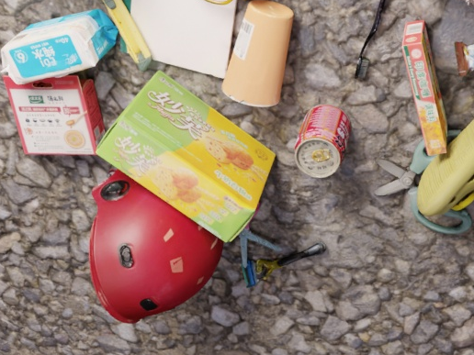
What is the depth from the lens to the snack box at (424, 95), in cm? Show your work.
Edges: (410, 20), (440, 154)
Actual size across the line of sight ≈ 17.4 cm
Size in pixels = √((440 - 410)² + (154 - 20)²) = 137 px
Focal length ≈ 840 px
Distance = focal length × actual size / size in pixels = 840 × 17.4 / 137 = 106.7 cm
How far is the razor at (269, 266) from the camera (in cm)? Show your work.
Edges: (245, 279), (321, 242)
Actual size across the line of sight ≈ 12.8 cm
Size in pixels = √((321 - 245)² + (279 - 242)²) = 85 px
Distance = focal length × actual size / size in pixels = 840 × 12.8 / 85 = 126.5 cm
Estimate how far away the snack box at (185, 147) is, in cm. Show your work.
Edges: (123, 109), (258, 203)
Actual size across the line of sight ≈ 21.9 cm
Size in pixels = √((258 - 123)² + (203 - 109)²) = 165 px
Distance = focal length × actual size / size in pixels = 840 × 21.9 / 165 = 111.5 cm
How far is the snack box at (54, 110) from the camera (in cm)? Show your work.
Edges: (13, 114), (102, 114)
Actual size across the line of sight ≈ 12.5 cm
Size in pixels = 102 - 13 = 89 px
Distance = focal length × actual size / size in pixels = 840 × 12.5 / 89 = 118.0 cm
